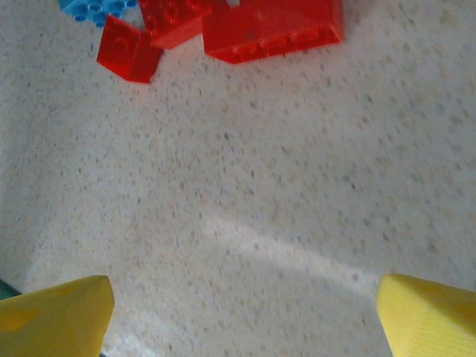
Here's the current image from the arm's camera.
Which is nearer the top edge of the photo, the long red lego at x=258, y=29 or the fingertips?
The long red lego at x=258, y=29
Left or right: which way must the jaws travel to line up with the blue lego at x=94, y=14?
Left
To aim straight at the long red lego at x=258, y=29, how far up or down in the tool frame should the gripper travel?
7.6cm up
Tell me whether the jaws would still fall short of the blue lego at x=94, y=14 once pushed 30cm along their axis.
Nope
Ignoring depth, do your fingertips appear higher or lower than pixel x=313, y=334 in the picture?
Higher
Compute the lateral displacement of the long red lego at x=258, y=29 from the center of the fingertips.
0.7cm to the right
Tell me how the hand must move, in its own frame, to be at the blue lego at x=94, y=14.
10.1cm to the left, 8.8cm up, 16.0cm forward
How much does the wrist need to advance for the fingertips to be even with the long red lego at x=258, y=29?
8.2cm
